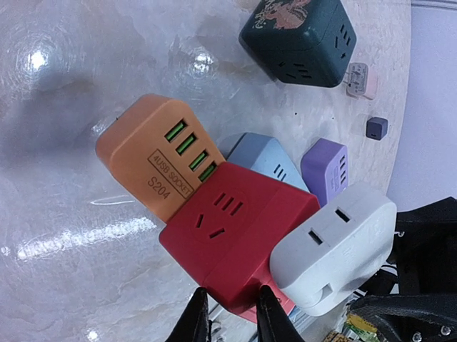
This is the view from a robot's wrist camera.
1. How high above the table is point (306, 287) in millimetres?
about 107 millimeters
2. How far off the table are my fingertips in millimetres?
about 85 millimeters
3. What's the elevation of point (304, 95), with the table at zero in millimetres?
about 0 millimeters
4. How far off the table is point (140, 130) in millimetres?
about 32 millimeters
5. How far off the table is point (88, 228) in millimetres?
about 0 millimeters
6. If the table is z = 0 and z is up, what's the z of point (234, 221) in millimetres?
about 66 millimeters
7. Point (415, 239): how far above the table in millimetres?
about 134 millimeters
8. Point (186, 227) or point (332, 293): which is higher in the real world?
point (332, 293)
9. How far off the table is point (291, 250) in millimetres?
about 97 millimeters
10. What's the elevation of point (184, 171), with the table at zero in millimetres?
about 33 millimeters
